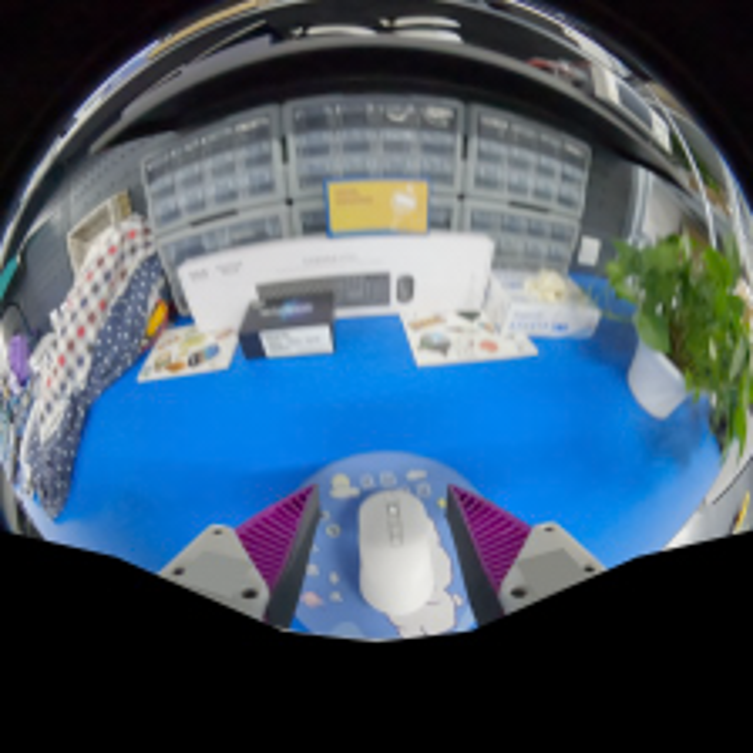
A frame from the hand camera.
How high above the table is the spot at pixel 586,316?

0.048 metres.

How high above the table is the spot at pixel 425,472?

0.000 metres.

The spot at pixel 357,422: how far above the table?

0.000 metres.

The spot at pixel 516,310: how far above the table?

0.052 metres.

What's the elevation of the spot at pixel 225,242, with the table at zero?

0.147 metres.

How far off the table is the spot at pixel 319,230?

0.140 metres.

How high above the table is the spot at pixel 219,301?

0.062 metres.

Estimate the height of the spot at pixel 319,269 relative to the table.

0.095 metres.

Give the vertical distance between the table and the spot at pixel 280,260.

0.117 metres.

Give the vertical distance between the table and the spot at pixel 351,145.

0.286 metres.

